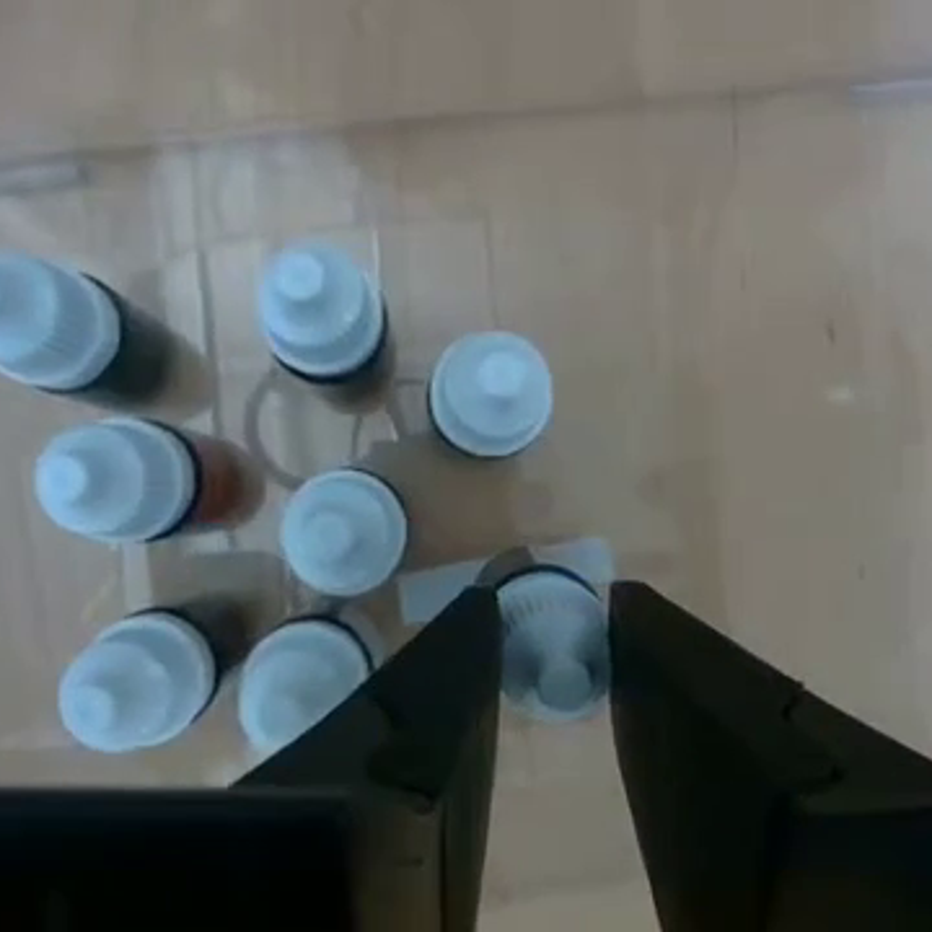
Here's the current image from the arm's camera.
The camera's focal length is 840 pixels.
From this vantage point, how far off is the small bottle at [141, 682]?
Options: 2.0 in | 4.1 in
4.1 in
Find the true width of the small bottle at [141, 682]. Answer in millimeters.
19 mm
